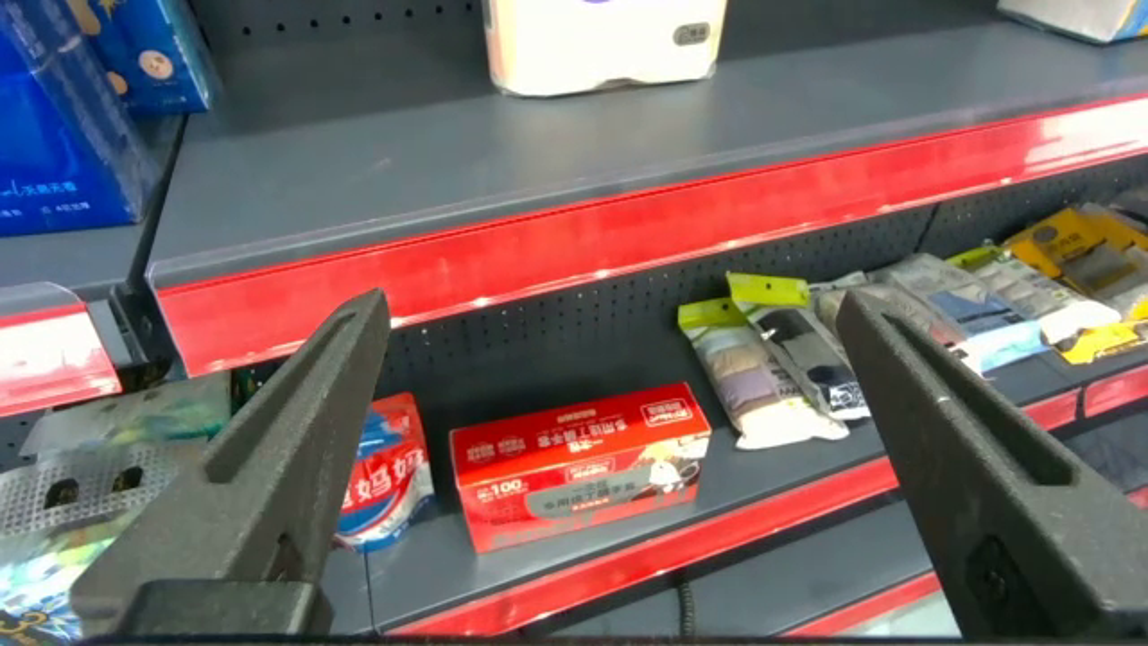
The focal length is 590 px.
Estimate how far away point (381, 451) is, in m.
0.513
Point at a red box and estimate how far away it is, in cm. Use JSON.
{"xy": [571, 467], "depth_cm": 51.8}
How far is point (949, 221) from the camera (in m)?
0.869
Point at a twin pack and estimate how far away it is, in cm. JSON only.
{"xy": [78, 164], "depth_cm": 25.0}
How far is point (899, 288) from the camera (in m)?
0.796
